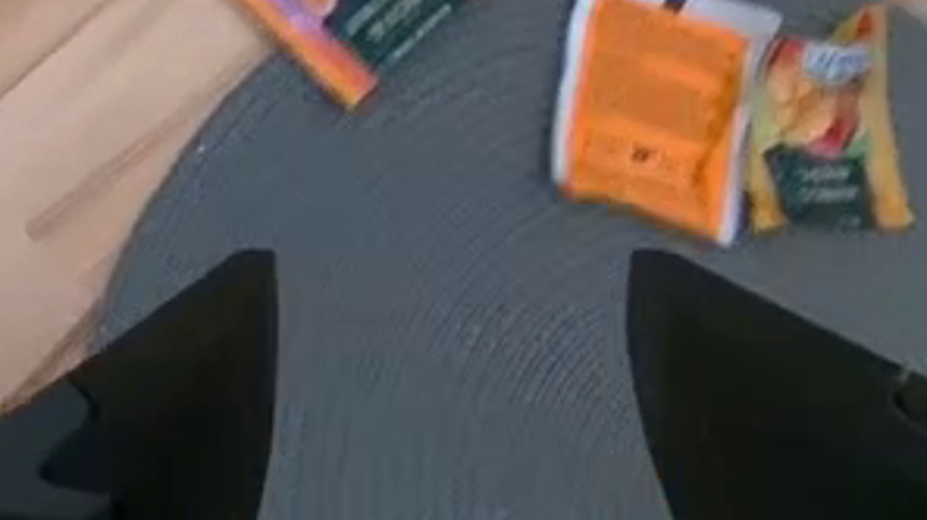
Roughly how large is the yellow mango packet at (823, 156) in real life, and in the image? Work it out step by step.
Physical span ≈ 6.1 cm
Endpoints: (807, 38), (833, 227)
Apparent span = sqrt((833 - 807)^2 + (227 - 38)^2) = 191 px
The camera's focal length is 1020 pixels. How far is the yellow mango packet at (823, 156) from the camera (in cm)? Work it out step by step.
Depth = focal length * physical span / apparent span = 1020 * 6.1 / 191 = 32.6 cm
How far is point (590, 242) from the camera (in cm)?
30.8
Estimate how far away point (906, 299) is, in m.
0.325
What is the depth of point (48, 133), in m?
0.287
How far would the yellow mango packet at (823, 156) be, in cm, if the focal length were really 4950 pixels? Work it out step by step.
Depth = focal length * physical span / apparent span = 4950 * 6.1 / 191 = 158.1 cm
